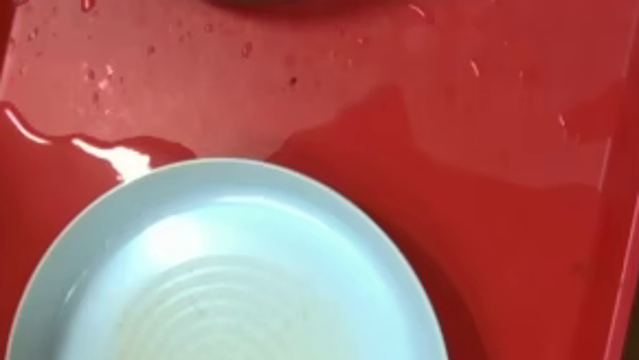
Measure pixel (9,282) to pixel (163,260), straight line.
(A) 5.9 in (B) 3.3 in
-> B
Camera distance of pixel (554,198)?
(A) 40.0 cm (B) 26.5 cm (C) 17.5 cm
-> B
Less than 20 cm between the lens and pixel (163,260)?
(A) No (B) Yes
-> A
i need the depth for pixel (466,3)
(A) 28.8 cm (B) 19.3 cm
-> A
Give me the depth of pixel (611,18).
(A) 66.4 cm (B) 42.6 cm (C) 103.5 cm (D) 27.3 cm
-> D
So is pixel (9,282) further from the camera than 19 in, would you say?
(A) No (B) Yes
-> A
